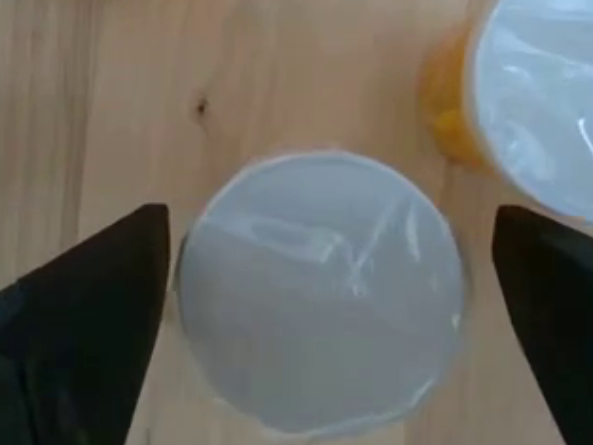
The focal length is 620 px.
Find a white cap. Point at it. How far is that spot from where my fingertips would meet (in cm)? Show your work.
Where the fingertips would meet: pixel (340, 239), depth ≈ 10.9 cm
White cap: pixel (317, 267), depth ≈ 8.9 cm
Forward = object depth - fingertip depth = 8.9 - 10.9 = -2.0 cm
Right of the fingertips ≈ -0.5 cm
Down from the fingertips ≈ 0.1 cm
Straight-line distance = sqrt(forward^2 + right^2 + down^2) = sqrt((-2.0)^2 + (-0.5)^2 + 0.1^2) = 2.1 cm
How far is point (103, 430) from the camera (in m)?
0.08
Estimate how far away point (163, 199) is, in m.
0.16
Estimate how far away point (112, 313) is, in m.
0.08
